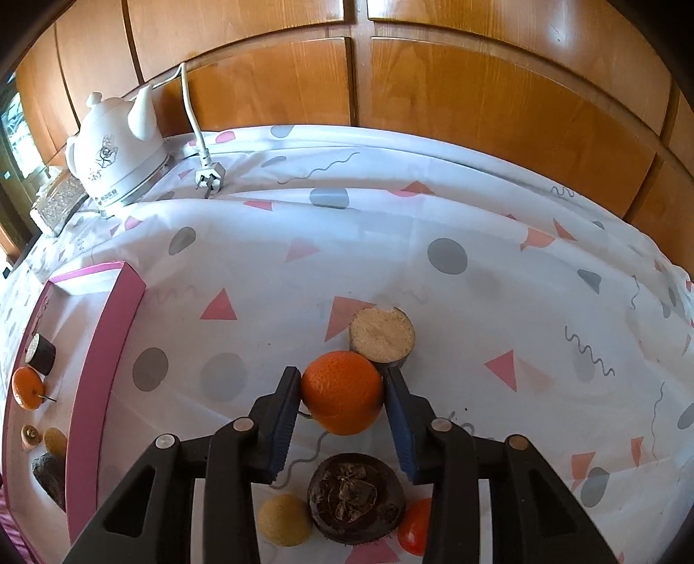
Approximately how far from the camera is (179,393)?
0.132m

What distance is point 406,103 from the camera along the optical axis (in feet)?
0.733

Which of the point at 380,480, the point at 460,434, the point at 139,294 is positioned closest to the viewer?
the point at 460,434

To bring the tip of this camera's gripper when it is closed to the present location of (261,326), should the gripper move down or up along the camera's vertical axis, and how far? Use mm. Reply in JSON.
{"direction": "up", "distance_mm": 22}

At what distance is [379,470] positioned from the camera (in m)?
0.097

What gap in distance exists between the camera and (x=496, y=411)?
0.123 metres

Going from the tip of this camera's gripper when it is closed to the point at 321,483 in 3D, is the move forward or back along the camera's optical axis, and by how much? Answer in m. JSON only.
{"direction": "back", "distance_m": 0.034}

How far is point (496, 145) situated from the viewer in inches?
8.68

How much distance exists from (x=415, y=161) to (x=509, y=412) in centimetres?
23.4

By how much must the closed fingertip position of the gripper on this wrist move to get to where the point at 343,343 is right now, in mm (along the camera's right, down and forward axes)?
(0, -13, 22)

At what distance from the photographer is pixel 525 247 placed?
0.535 ft

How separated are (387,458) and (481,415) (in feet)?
0.186

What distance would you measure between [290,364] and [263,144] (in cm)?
28.5

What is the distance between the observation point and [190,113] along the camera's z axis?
0.605 feet

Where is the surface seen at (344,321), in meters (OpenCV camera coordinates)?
(0.002, 0.011, 0.159)

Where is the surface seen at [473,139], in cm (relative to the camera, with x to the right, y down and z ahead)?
(14.6, -18.1, 22.8)

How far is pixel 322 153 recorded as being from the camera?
0.844 feet

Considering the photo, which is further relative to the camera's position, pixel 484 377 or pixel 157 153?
pixel 157 153

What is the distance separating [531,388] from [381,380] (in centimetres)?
10.3

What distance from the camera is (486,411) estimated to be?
0.124 metres

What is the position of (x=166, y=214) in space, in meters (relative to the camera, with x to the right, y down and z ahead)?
(-0.170, -0.086, 0.210)

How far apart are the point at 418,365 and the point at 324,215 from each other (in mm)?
125

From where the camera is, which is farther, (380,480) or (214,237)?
(214,237)

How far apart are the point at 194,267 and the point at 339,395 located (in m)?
0.157

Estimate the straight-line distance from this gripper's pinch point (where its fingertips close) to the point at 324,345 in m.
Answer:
0.027

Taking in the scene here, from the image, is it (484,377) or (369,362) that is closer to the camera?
(369,362)

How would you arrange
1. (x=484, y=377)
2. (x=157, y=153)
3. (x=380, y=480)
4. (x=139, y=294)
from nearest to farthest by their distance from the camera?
1. (x=380, y=480)
2. (x=484, y=377)
3. (x=139, y=294)
4. (x=157, y=153)
